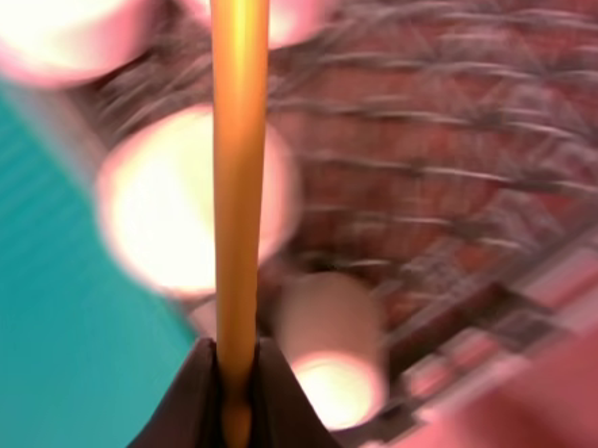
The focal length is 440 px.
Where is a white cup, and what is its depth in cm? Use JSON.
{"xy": [329, 321], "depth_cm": 27.2}
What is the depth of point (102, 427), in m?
0.393
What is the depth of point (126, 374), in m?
0.384
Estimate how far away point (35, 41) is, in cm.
24.4
